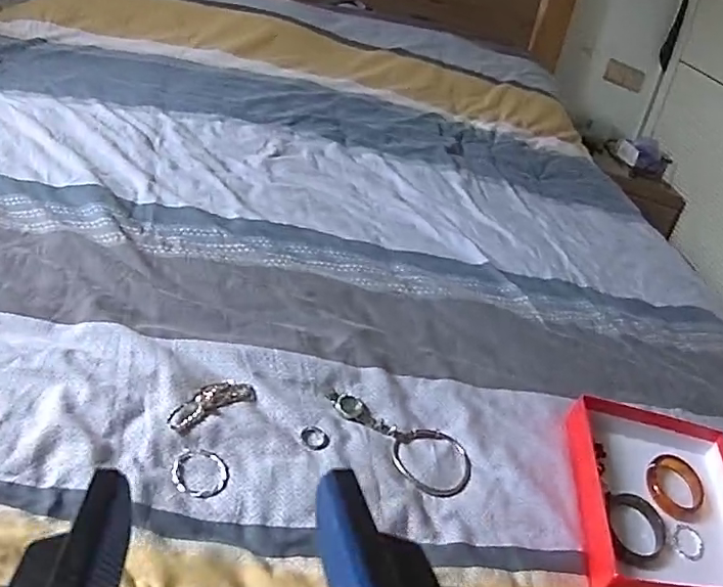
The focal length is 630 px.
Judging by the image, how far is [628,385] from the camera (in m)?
0.694

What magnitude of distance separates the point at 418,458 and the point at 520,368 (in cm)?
19.5

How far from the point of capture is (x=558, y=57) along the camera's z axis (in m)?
1.926

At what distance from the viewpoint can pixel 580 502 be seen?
515 millimetres

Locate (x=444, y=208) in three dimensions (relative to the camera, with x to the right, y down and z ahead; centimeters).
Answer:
(13.0, -13.0, 95.9)

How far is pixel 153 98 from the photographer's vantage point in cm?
102.3

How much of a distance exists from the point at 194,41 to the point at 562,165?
0.888m

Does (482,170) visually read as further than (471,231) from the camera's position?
Yes

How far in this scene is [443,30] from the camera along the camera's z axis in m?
1.726

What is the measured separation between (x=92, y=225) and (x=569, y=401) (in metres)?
0.548

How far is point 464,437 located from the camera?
547mm

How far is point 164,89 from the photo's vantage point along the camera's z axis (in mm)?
1072

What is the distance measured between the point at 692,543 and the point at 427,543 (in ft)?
0.975

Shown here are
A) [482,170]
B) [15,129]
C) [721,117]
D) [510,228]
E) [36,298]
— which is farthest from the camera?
[721,117]

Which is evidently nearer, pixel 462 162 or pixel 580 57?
pixel 462 162

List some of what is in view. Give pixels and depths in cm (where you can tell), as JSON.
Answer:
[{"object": "dark bangle", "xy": [637, 529]}, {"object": "clasp", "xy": [430, 456], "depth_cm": 51.8}, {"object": "amber bangle", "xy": [678, 484]}, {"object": "twisted silver bracelet", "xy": [199, 476]}, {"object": "chain bracelet", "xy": [211, 401]}]

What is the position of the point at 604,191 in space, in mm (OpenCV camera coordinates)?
(551, -225, 1320)

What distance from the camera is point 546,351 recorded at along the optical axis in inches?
27.56
